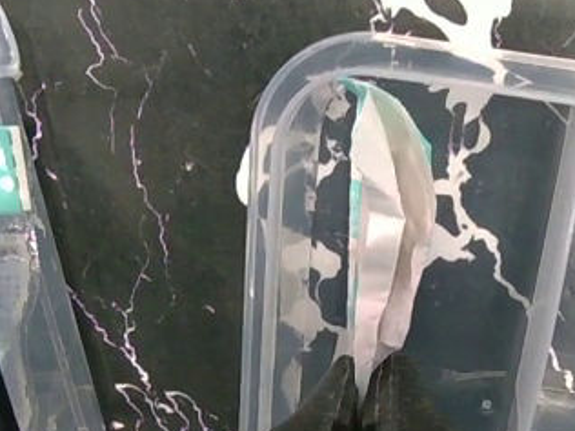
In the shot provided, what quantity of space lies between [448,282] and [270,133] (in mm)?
50

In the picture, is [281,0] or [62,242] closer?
[281,0]

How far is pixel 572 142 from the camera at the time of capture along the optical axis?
0.140m

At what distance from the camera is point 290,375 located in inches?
6.74

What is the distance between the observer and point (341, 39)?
0.486 ft

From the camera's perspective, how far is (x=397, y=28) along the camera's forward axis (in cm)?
14.5

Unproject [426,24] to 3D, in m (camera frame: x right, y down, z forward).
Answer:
(0.028, -0.038, 0.143)

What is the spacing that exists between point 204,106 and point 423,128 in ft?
0.154

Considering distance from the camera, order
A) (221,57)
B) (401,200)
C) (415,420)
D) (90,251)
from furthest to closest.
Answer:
1. (90,251)
2. (221,57)
3. (401,200)
4. (415,420)

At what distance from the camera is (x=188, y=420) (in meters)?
0.183

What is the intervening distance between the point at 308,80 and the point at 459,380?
2.94 inches

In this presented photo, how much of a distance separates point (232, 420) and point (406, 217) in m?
0.078

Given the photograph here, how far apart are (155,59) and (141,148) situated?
0.020m

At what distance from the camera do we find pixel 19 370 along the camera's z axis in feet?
0.607

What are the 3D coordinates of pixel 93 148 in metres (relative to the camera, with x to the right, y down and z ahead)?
(-0.042, -0.014, 0.170)

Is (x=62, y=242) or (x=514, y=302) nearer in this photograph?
(x=514, y=302)

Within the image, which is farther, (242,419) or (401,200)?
(242,419)

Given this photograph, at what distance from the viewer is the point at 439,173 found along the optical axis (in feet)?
0.489

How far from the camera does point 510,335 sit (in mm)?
154

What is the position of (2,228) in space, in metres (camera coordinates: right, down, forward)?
(-0.063, 0.003, 0.173)

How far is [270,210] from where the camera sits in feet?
0.531

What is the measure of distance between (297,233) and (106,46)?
0.184 ft

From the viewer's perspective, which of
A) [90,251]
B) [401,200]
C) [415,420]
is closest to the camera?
[415,420]
